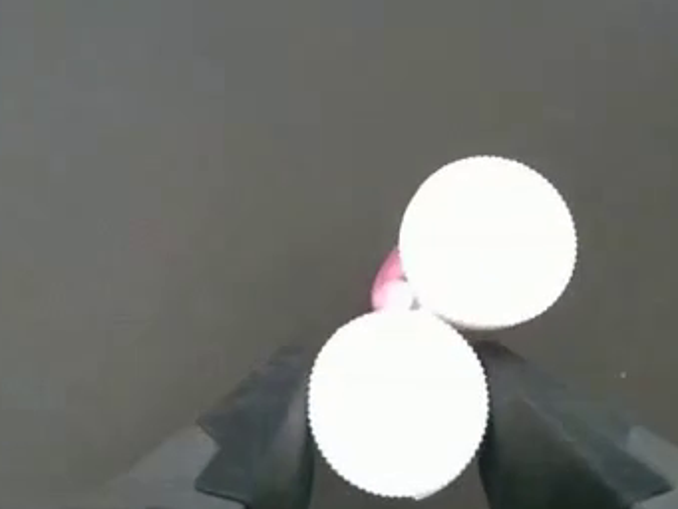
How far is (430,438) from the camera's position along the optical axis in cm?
9.0

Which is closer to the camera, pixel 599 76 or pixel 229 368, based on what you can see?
pixel 229 368

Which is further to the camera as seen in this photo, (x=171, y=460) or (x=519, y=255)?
(x=519, y=255)

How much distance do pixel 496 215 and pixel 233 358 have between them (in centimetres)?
7.7

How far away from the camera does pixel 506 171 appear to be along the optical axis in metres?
0.101

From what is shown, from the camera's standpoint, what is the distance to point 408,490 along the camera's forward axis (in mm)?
88

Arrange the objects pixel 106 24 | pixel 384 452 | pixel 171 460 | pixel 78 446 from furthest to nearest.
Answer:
pixel 106 24 > pixel 78 446 > pixel 384 452 > pixel 171 460

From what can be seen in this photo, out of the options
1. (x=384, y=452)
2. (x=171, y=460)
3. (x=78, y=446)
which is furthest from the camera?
(x=78, y=446)

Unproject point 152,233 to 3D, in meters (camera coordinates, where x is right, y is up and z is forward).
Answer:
(-0.045, 0.005, 0.155)

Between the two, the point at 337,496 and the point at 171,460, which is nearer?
the point at 171,460

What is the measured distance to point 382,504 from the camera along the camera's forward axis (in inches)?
5.72

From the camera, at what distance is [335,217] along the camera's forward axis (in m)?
0.161

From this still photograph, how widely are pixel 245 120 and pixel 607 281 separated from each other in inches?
3.95

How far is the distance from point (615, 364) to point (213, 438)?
0.120 m

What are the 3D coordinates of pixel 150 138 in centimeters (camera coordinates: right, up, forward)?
(-4.7, 2.9, 16.1)

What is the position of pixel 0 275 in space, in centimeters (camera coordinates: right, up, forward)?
(-8.0, -0.5, 15.0)

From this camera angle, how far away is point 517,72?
0.175m

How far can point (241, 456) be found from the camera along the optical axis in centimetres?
6.7

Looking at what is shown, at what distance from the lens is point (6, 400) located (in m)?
0.143

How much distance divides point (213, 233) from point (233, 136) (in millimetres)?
26

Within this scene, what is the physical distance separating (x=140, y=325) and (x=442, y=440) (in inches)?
3.41

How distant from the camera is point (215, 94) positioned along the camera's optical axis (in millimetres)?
165

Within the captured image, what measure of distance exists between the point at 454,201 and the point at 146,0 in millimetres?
114
